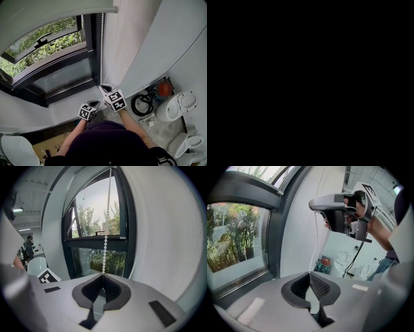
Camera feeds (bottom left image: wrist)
Query: Say the depth of point <82, 263>.
Result: 79.2cm
Query: Say the depth of point <68, 262>.
Result: 62.1cm
Query: Say the depth of point <81, 266>.
Result: 81.4cm
